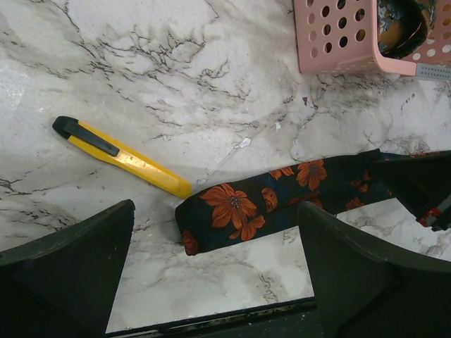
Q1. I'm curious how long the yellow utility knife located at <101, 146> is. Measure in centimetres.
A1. 10.2 cm

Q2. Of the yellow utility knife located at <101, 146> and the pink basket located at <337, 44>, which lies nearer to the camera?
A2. the yellow utility knife

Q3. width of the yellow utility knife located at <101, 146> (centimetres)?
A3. 1.4 cm

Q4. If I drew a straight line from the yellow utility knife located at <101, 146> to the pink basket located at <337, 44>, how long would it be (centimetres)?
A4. 20.2 cm

